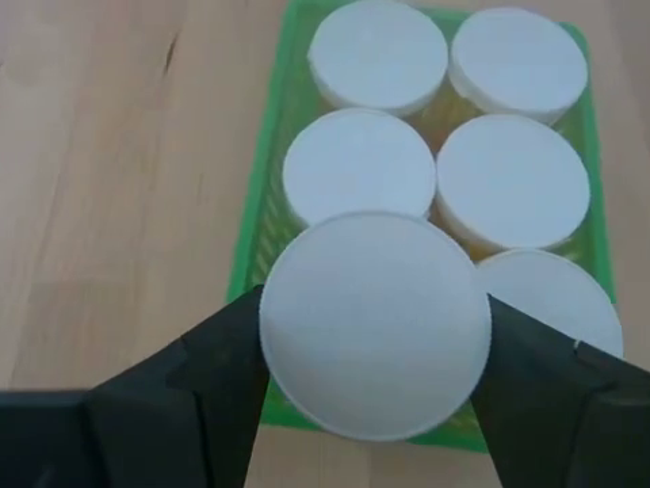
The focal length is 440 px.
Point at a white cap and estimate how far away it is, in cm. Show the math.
Location: (377, 324)
Edges: (260, 326), (490, 326)
Span in the image = 490 - 260 = 230 px
Physical span ≈ 4.5 cm
Distance from the camera = focal length · physical span / span in the image = 440 · 4.5 / 230 = 8.6 cm
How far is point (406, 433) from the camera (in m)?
0.082
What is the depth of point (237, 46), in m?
0.232
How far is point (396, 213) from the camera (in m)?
0.093
